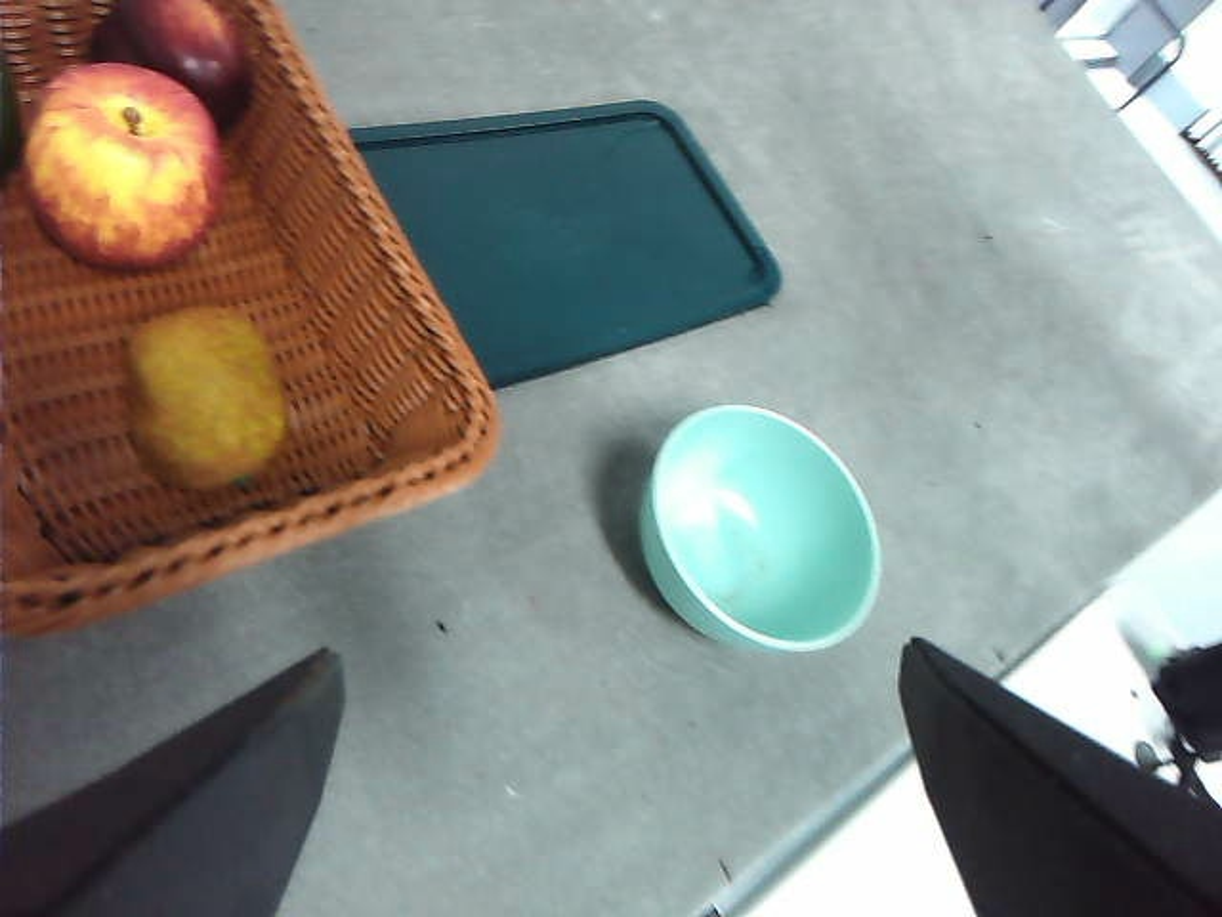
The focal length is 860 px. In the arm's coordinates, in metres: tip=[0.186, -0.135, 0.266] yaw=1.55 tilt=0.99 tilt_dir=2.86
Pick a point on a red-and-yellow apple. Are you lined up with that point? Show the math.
Red-and-yellow apple: pixel (121, 163)
Where the gripper would land if it went straight down: (377, 892)
Offset right in the picture ≈ -0.141 m
Offset up in the picture ≈ 0.224 m
Picture right, in the arm's axes = (cos(yaw), sin(yaw)) = (cos(1.55), sin(1.55)) = (0.021, 1.000)
Picture up, in the arm's axes = (-sin(yaw), cos(yaw)) = (-1.000, 0.021)
Move = offset right · picture right + offset up · picture up = -0.141 · (0.021, 1.000) + 0.224 · (-1.000, 0.021) = (-0.227, -0.136) m
New position = tip + move = (0.186, -0.135) + (-0.227, -0.136) = (-0.041, -0.271) m
Length of the move = √((-0.227)² + (-0.136)²) = 0.265 m
Lined up (within 0.02 m)? 0.265 ≥ 0.02, so no
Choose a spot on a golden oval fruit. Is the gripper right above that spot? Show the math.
Golden oval fruit: pixel (205, 398)
Where the gripper would land if it went straight down: (377, 892)
Offset right in the picture ≈ -0.094 m
Offset up in the picture ≈ 0.148 m
Picture right, in the arm's axes = (cos(yaw), sin(yaw)) = (cos(1.55), sin(1.55)) = (0.021, 1.000)
Picture up, in the arm's axes = (-sin(yaw), cos(yaw)) = (-1.000, 0.021)
Move = offset right · picture right + offset up · picture up = -0.094 · (0.021, 1.000) + 0.148 · (-1.000, 0.021) = (-0.150, -0.091) m
New position = tip + move = (0.186, -0.135) + (-0.150, -0.091) = (0.036, -0.226) m
Length of the move = √((-0.150)² + (-0.091)²) = 0.175 m
Lined up (within 0.02 m)? 0.175 ≥ 0.02, so no
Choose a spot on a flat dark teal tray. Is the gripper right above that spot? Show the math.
Flat dark teal tray: pixel (554, 230)
Where the gripper would land if it went straight down: (377, 892)
Offset right in the picture ≈ 0.043 m
Offset up in the picture ≈ 0.340 m
Picture right, in the arm's axes = (cos(yaw), sin(yaw)) = (cos(1.55), sin(1.55)) = (0.021, 1.000)
Picture up, in the arm's axes = (-sin(yaw), cos(yaw)) = (-1.000, 0.021)
Move = offset right · picture right + offset up · picture up = 0.043 · (0.021, 1.000) + 0.340 · (-1.000, 0.021) = (-0.339, 0.050) m
New position = tip + move = (0.186, -0.135) + (-0.339, 0.050) = (-0.153, -0.085) m
Length of the move = √((-0.339)² + 0.050²) = 0.343 m
Lined up (within 0.02 m)? 0.343 ≥ 0.02, so no
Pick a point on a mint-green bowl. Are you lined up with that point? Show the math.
Mint-green bowl: pixel (764, 528)
Where the gripper would land if it went straight down: (377, 892)
Offset right in the picture ≈ 0.170 m
Offset up in the picture ≈ 0.179 m
Picture right, in the arm's axes = (cos(yaw), sin(yaw)) = (cos(1.55), sin(1.55)) = (0.021, 1.000)
Picture up, in the arm's axes = (-sin(yaw), cos(yaw)) = (-1.000, 0.021)
Move = offset right · picture right + offset up · picture up = 0.170 · (0.021, 1.000) + 0.179 · (-1.000, 0.021) = (-0.175, 0.174) m
New position = tip + move = (0.186, -0.135) + (-0.175, 0.174) = (0.011, 0.039) m
Length of the move = √((-0.175)² + 0.174²) = 0.247 m
Lined up (within 0.02 m)? 0.247 ≥ 0.02, so no
